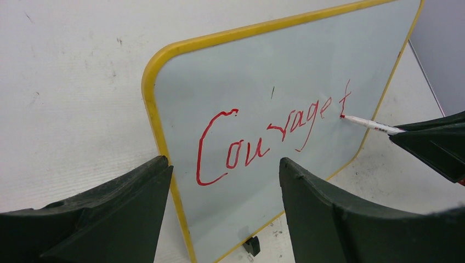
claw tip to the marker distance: 240 millimeters
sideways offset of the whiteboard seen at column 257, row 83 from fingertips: Right by 24 millimeters
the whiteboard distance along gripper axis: 64 millimeters
